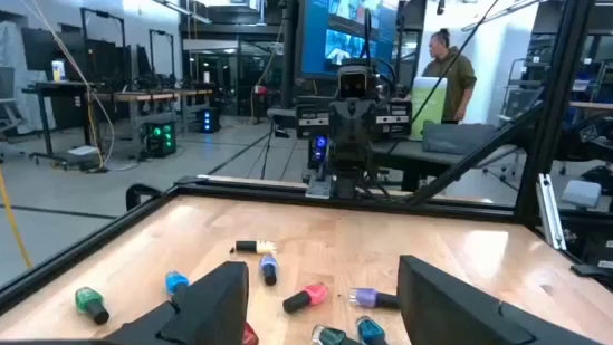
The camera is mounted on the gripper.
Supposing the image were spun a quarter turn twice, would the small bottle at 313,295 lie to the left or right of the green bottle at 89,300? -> left
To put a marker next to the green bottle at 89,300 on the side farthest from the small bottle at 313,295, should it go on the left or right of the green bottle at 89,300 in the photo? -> left
